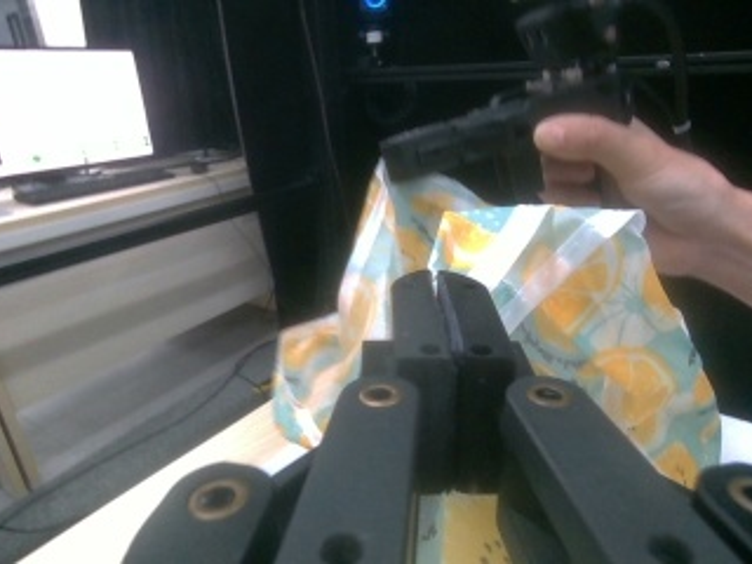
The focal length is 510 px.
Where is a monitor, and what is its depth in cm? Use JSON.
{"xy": [12, 113], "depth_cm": 147.2}
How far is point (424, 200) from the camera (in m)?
0.293
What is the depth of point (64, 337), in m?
1.362
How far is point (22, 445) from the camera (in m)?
1.324
